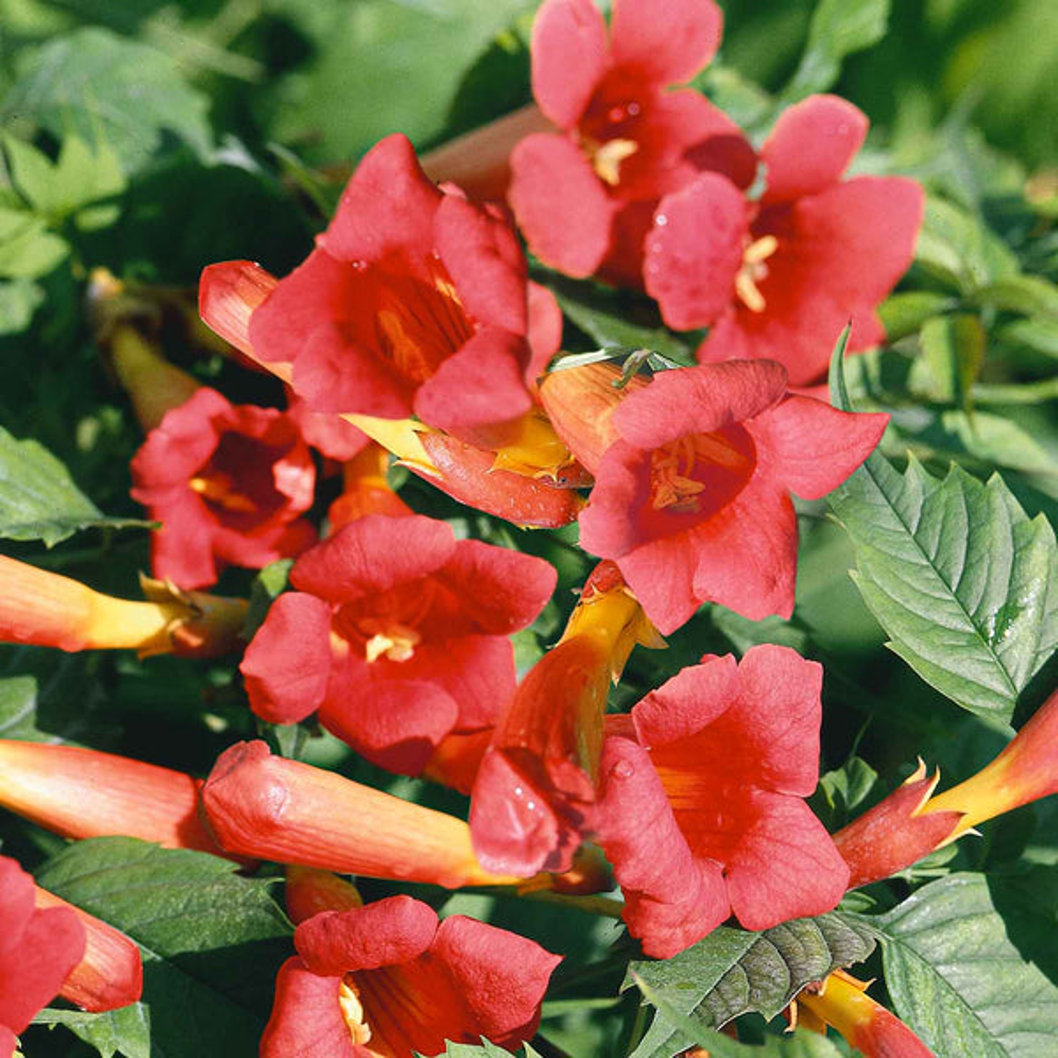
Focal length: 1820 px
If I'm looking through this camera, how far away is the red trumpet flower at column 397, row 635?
13.8 in
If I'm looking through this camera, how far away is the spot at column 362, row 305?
12.6 in
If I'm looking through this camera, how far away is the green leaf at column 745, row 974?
11.8 in
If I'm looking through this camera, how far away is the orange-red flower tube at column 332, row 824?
12.0 in
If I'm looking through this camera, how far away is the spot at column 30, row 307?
16.4 in
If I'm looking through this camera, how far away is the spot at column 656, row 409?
11.5 in
